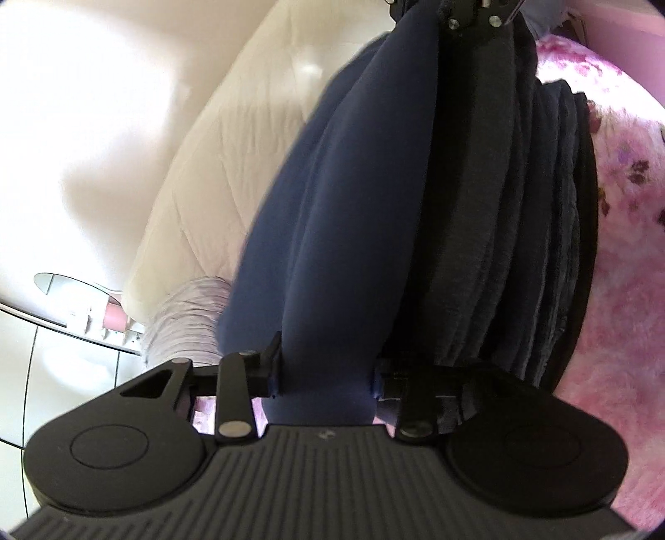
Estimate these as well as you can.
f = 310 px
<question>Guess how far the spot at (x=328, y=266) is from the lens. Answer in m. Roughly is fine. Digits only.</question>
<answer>0.11</answer>
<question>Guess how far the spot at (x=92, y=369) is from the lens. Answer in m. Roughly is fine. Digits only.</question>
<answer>1.41</answer>
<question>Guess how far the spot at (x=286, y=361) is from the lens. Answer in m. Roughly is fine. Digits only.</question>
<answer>0.12</answer>
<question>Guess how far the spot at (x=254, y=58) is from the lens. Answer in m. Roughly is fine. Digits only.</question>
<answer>0.51</answer>
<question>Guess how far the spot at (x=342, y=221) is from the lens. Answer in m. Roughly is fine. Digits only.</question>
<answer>0.11</answer>
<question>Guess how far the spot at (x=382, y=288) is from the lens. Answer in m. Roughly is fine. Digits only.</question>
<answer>0.11</answer>
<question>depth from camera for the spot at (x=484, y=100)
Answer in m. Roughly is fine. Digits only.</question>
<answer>0.10</answer>
